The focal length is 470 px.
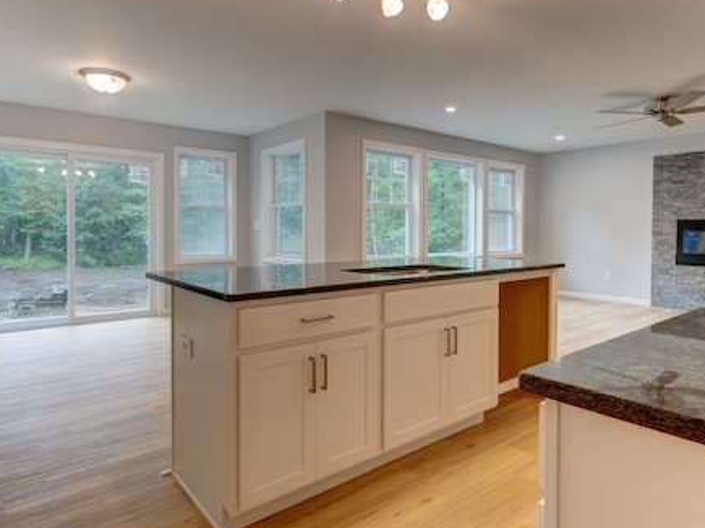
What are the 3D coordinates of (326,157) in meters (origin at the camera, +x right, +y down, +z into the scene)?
(-0.30, -1.21, 5.22)

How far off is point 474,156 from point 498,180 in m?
0.96

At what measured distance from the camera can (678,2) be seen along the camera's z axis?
8.90ft

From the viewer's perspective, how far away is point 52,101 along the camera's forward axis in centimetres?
471

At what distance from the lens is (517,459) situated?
2402 mm

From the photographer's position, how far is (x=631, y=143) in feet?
23.0

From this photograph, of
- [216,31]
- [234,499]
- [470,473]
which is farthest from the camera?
[216,31]

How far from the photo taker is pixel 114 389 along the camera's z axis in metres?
3.28

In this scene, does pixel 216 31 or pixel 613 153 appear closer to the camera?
pixel 216 31

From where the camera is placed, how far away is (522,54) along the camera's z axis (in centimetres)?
352

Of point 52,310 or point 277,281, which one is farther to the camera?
point 52,310

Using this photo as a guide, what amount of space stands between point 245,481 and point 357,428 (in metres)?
0.54

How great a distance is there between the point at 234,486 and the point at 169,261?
4681 millimetres

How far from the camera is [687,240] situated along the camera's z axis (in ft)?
21.5

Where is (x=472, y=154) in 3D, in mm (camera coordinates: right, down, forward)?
(1788, -1652, 6982)

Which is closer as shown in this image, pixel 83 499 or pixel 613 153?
pixel 83 499

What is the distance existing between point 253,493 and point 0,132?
4.96 meters

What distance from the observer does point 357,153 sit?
18.1 ft

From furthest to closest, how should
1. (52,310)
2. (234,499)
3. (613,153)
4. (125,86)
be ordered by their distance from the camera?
1. (613,153)
2. (52,310)
3. (125,86)
4. (234,499)

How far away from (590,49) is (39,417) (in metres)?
4.46

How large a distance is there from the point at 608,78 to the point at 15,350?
5.86 metres

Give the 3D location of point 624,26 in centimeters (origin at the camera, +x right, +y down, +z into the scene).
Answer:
(177, -155, 303)

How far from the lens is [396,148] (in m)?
5.92
